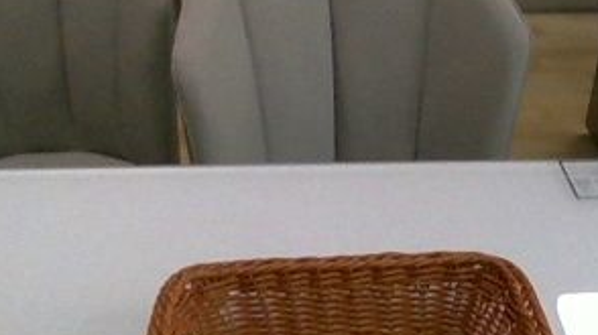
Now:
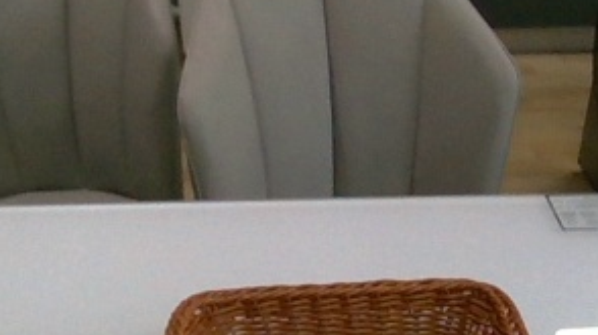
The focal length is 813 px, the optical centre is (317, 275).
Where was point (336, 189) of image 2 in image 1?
[338, 154]
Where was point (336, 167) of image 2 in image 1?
[338, 130]
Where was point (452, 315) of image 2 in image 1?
[461, 291]
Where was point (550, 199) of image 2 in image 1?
[563, 166]
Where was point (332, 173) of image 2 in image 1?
[334, 136]
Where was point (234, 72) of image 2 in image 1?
[232, 29]
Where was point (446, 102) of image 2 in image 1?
[454, 62]
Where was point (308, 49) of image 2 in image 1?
[309, 5]
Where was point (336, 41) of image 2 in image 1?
out of view
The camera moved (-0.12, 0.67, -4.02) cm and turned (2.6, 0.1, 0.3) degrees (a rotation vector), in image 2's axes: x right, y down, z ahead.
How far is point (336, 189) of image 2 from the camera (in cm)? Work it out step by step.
Same point in image 1: (338, 154)
Lens distortion: small
With the camera's turn undone = (338, 154) rotated by (-2.6, -0.1, -0.3) degrees = (336, 191)
Parallax in y = 191 - 189 = 2 px, too small to triangulate
Depth ≈ 120.2 cm
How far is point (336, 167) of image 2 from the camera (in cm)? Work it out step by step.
Same point in image 1: (338, 130)
Lens distortion: small
With the camera's turn undone = (338, 130) rotated by (-2.6, -0.1, -0.3) degrees = (336, 168)
Parallax in y = 168 - 167 = 1 px, too small to triangulate
Depth ≈ 118.2 cm
